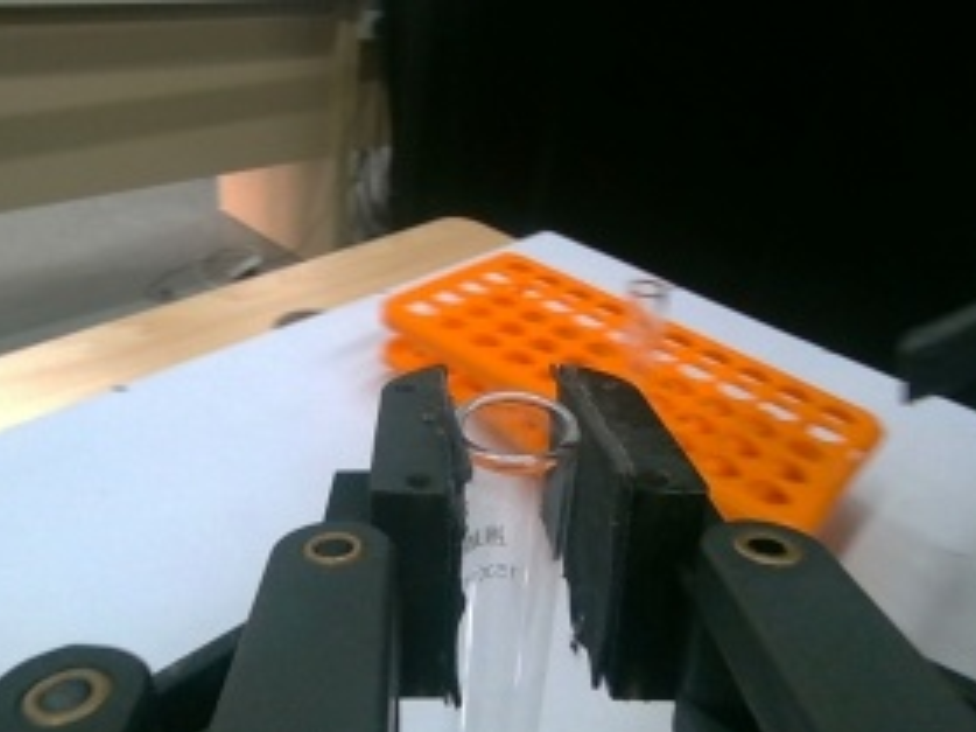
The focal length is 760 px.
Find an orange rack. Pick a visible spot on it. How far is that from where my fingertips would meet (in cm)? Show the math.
Where the fingertips would meet: pixel (493, 433), depth ≈ 11.2 cm
Orange rack: pixel (501, 320), depth ≈ 42.1 cm
Forward = object depth − fingertip depth = 42.1 − 11.2 = 30.9 cm
Right of the fingertips ≈ 3.2 cm
Down from the fingertips ≈ -5.7 cm
Distance = √(forward² + right² + down²) = √(30.9² + 3.2² + (-5.7)²) = 31.6 cm
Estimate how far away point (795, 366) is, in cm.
49.8
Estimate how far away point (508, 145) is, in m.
1.476
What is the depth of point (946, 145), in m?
0.910
